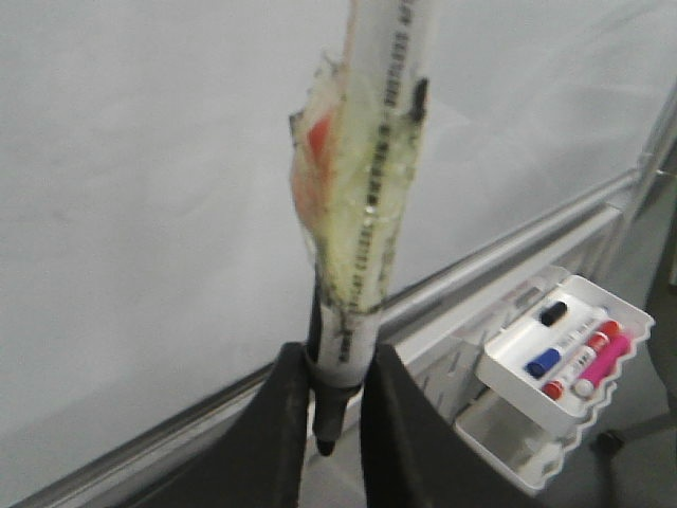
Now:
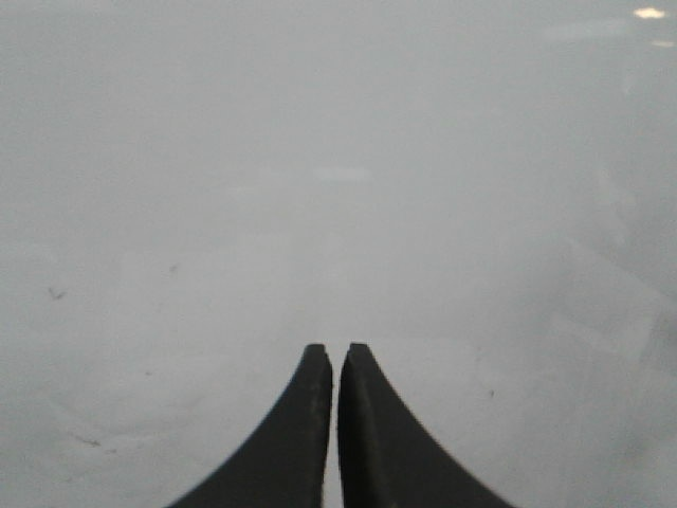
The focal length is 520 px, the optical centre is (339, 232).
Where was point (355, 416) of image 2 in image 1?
on the gripper
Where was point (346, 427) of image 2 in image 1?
on the gripper
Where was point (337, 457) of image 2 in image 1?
on the gripper
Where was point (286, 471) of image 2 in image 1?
on the gripper
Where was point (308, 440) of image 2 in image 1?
on the gripper
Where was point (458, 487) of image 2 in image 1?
on the gripper
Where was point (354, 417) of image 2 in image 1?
on the gripper
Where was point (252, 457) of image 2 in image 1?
on the gripper
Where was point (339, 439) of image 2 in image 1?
on the gripper
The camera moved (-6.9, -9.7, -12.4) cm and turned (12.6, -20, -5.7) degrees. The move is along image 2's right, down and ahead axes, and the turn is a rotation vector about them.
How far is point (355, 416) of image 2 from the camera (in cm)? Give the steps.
Same point in image 1: it moves with the camera, so can't triangulate
Depth ≈ 8.7 cm
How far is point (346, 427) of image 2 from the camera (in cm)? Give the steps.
Same point in image 1: it moves with the camera, so can't triangulate
Depth ≈ 9.8 cm
